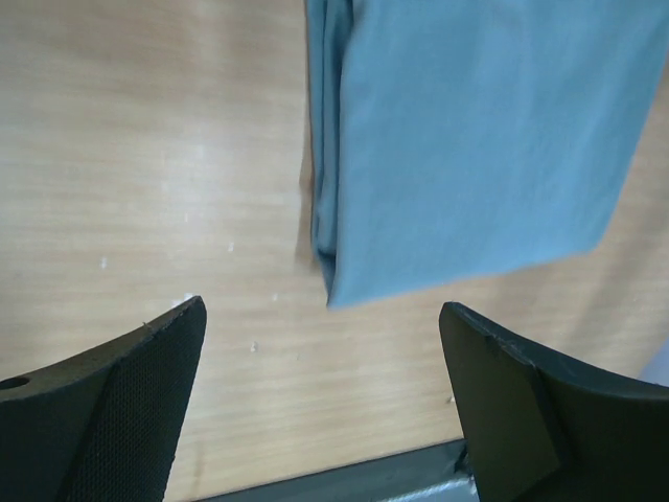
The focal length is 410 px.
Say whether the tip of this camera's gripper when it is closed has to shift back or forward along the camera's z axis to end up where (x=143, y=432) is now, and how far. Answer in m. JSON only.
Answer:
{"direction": "back", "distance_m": 0.054}

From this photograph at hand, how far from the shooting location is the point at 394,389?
461 mm

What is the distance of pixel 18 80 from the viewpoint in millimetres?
199

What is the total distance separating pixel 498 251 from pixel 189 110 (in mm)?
249

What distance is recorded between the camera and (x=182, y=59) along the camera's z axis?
0.22 meters

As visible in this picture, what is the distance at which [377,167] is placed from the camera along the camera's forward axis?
0.858 ft

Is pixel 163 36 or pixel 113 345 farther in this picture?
pixel 163 36

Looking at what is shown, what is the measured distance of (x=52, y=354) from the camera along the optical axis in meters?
0.28

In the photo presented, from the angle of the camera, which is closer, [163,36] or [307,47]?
[163,36]

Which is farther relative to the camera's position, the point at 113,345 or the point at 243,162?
the point at 243,162

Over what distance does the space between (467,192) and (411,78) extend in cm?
9.5

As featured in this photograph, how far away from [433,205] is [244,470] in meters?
0.35

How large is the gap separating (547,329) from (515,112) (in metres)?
0.33

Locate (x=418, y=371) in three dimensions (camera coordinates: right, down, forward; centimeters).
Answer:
(9.3, 13.3, 45.9)

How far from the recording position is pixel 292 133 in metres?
0.26

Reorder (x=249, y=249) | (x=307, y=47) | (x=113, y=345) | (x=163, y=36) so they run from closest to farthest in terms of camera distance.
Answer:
(x=113, y=345) < (x=163, y=36) < (x=307, y=47) < (x=249, y=249)

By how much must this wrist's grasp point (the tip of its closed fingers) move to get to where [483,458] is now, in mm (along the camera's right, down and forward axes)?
(42, 36, -42)

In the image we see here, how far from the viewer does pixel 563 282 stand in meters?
0.47

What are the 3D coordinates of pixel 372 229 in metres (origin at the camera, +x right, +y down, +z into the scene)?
(0.026, -0.016, 0.284)

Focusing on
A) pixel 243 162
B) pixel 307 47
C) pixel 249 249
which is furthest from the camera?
pixel 249 249

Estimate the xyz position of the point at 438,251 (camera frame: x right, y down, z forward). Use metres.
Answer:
(0.078, -0.001, 0.310)

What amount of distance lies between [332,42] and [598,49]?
0.641 ft

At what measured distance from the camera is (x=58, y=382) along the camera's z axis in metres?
0.07

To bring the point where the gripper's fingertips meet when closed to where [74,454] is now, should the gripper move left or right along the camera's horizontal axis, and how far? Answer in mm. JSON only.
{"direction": "left", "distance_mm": 41}

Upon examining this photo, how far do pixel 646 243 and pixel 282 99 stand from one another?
0.48 metres

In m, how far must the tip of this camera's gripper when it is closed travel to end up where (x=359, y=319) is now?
0.23

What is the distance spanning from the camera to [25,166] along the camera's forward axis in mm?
218
